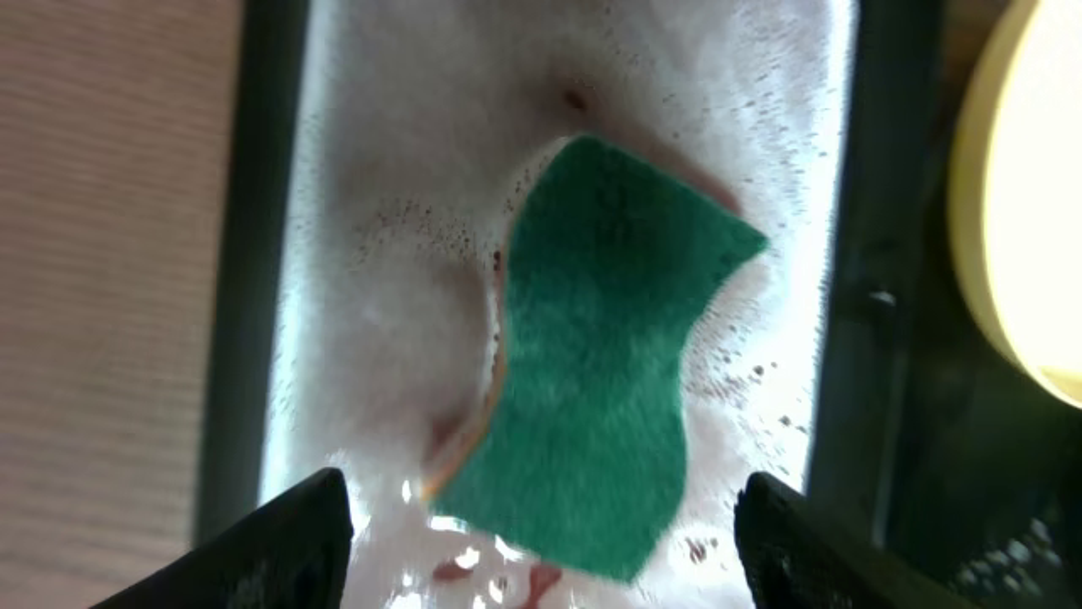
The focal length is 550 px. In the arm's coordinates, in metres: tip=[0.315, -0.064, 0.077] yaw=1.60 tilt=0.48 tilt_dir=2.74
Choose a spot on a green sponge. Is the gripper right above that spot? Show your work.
Green sponge: at (626, 246)
Spot straight below the gripper: (495, 421)
Error right in the picture ≈ 0.036 m
Error up in the picture ≈ 0.050 m
Picture right, in the arm's axes = (cos(yaw), sin(yaw)) = (cos(1.60), sin(1.60)) = (-0.029, 1.000)
Picture up, in the arm's axes = (-sin(yaw), cos(yaw)) = (-1.000, -0.029)
Move = error right × picture right + error up × picture up = 0.036 × (-0.029, 1.000) + 0.050 × (-1.000, -0.029) = (-0.051, 0.035) m
Goal = tip + move = (0.315, -0.064) + (-0.051, 0.035) = (0.264, -0.029) m
Distance to move = √((-0.051)² + 0.035²) = 0.062 m
Lined up (within 0.02 m)? 0.062 ≥ 0.02, so no
